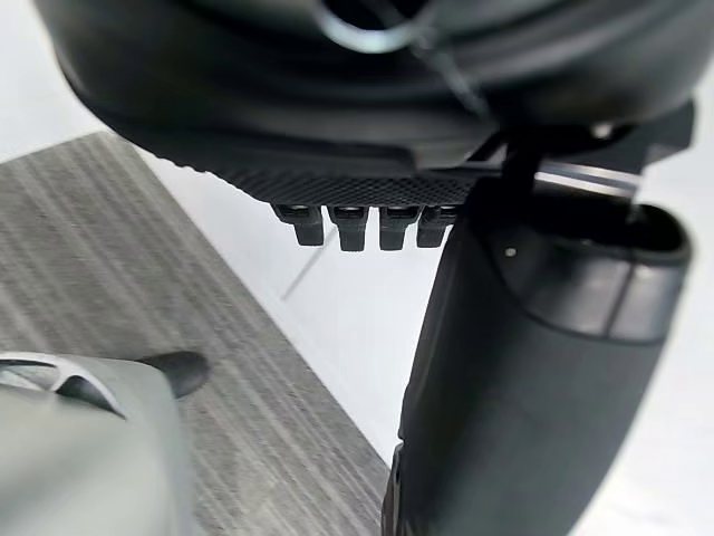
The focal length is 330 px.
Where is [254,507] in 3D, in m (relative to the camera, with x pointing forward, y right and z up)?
(0.532, -0.188, -0.353)

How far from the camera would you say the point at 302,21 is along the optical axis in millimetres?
37

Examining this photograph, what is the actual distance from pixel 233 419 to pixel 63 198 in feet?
1.46

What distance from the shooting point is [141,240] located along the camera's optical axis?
0.56 meters

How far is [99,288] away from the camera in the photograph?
51.2 cm

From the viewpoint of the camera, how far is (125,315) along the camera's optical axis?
0.52 meters

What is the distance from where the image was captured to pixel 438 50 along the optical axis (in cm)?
3.9

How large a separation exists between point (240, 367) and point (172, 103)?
1.935 feet

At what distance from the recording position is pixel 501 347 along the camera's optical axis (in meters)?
0.04

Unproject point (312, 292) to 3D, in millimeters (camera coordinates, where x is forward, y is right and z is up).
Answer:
(418, -75, -8)

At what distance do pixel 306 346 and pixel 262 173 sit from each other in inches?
20.85

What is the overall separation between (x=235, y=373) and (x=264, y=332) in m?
0.08

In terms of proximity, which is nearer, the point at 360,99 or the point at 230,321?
the point at 360,99

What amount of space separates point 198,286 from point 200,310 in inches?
1.70

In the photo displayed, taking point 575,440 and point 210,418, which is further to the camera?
point 210,418

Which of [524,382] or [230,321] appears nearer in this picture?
[524,382]

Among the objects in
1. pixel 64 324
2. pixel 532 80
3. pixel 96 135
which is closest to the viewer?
pixel 532 80

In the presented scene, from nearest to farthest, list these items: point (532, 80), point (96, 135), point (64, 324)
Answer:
point (532, 80)
point (64, 324)
point (96, 135)

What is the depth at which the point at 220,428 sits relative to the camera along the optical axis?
1.767 feet

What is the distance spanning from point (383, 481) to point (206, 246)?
542mm

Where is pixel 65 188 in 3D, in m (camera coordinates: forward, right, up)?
(0.528, -0.492, 0.156)

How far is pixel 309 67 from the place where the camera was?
40 mm

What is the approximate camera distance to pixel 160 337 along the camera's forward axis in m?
0.53
